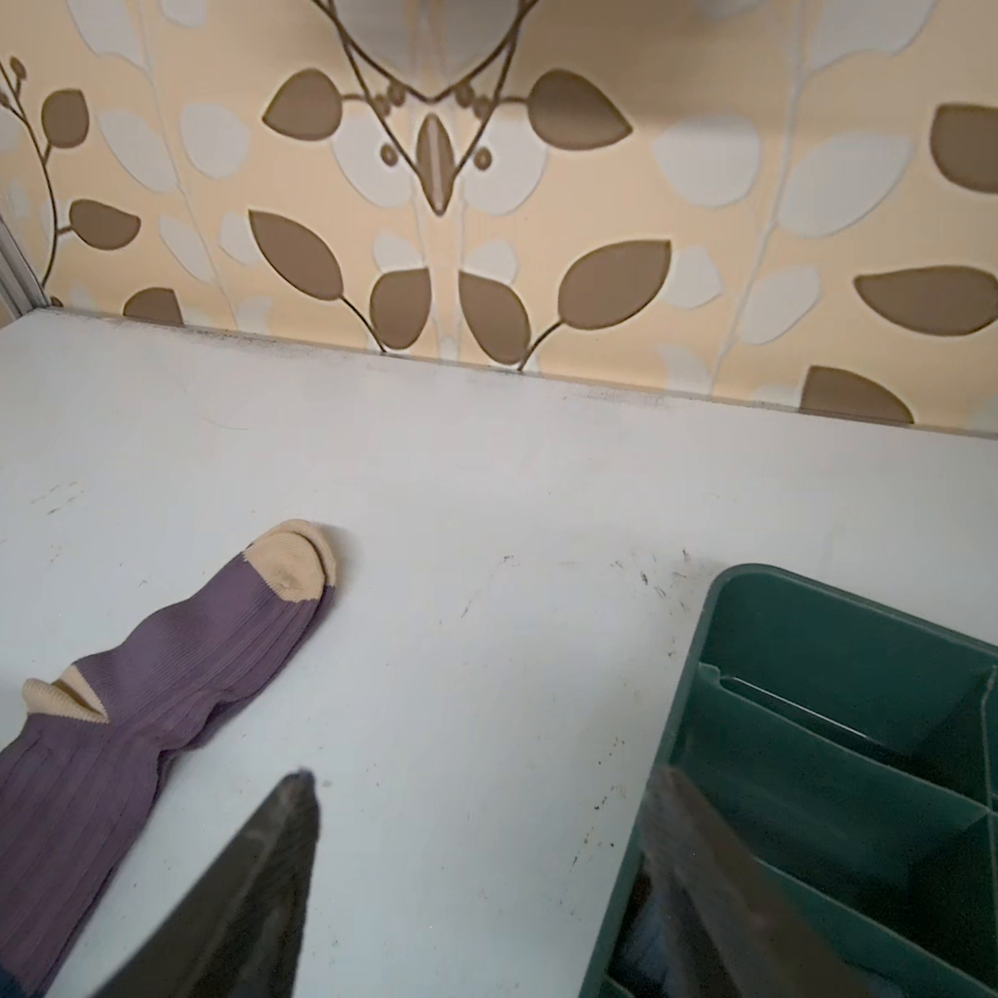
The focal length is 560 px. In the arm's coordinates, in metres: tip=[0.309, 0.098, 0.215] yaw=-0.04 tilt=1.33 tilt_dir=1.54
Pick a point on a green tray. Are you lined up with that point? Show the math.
Green tray: at (872, 632)
Going straight down, the gripper lands: below the picture
Error right in the picture ≈ 0.185 m
Error up in the picture ≈ 0.119 m
Picture right, in the arm's axes = (cos(yaw), sin(yaw)) = (cos(-0.04), sin(-0.04)) = (0.999, -0.040)
Picture up, in the arm's axes = (-sin(yaw), cos(yaw)) = (0.040, 0.999)
Move = error right × picture right + error up × picture up = 0.185 × (0.999, -0.040) + 0.119 × (0.040, 0.999) = (0.190, 0.111) m
Target = tip + move = (0.309, 0.098) + (0.190, 0.111) = (0.499, 0.209) m
Length of the move = √(0.190² + 0.111²) = 0.220 m
Lined up (within 0.02 m)? 0.220 ≥ 0.02, so no
